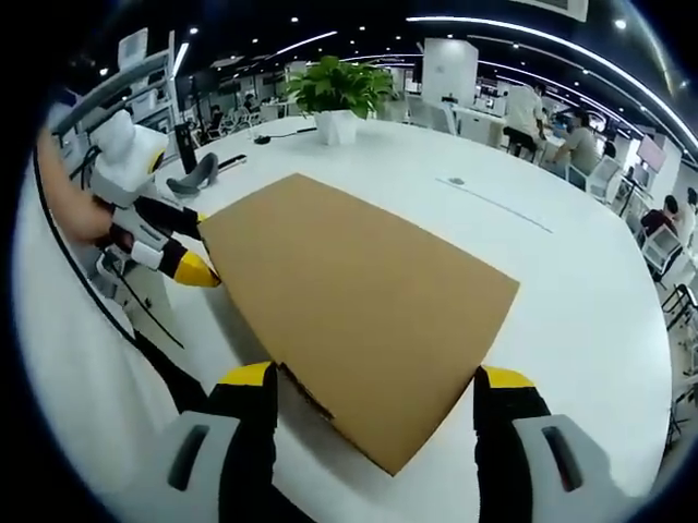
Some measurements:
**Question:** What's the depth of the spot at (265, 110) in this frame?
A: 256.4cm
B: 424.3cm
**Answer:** B

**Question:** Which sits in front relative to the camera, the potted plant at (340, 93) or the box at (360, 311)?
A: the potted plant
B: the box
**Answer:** B

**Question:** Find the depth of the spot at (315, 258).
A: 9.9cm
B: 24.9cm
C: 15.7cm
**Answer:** C

